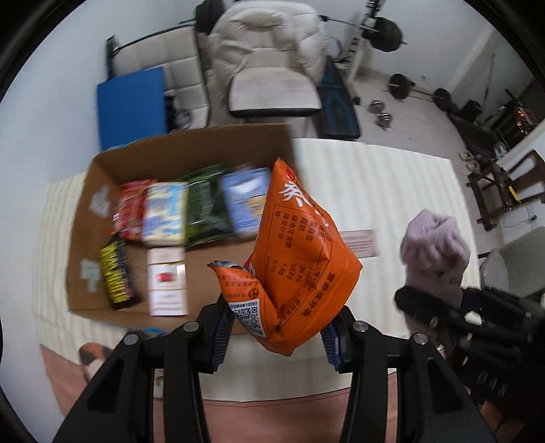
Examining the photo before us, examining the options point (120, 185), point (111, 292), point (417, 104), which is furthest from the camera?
point (417, 104)

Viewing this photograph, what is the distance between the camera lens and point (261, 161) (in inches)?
12.98

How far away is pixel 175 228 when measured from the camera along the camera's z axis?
0.905 feet

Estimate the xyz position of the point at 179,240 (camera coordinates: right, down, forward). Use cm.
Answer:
(-13.5, 1.3, 27.9)

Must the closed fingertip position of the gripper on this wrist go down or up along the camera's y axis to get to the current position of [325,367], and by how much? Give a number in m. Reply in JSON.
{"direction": "down", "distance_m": 0.183}

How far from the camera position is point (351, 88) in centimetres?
145.3

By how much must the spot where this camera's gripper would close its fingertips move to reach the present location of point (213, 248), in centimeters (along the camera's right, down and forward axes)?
(-9.1, -1.0, 17.5)

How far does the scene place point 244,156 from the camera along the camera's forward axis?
0.317 meters

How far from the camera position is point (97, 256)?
0.244 metres

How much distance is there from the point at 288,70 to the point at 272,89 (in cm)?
22.4

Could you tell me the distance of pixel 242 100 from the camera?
2.684 ft

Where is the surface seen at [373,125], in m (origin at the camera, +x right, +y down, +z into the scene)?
(0.803, -0.852, 1.371)

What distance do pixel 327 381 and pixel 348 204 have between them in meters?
0.312

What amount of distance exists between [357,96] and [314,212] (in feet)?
6.307

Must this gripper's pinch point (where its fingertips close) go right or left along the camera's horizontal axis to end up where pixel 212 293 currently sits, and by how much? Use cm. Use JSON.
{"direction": "left", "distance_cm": 9.0}

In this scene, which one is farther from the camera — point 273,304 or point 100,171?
point 100,171

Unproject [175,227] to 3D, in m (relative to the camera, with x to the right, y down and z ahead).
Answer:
(-0.140, -0.006, 0.276)

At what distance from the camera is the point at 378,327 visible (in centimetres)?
29.8

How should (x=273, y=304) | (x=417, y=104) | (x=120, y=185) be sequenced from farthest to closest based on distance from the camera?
(x=417, y=104) > (x=120, y=185) > (x=273, y=304)

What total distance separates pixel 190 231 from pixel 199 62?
764 mm

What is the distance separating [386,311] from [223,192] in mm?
334

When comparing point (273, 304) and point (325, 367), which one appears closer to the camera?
point (273, 304)

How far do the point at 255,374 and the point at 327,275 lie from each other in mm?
282

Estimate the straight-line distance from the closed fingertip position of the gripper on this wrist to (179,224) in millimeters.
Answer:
205

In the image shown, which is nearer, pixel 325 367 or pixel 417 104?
pixel 325 367

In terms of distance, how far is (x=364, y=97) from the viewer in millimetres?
1476

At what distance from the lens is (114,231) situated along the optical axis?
0.290 m
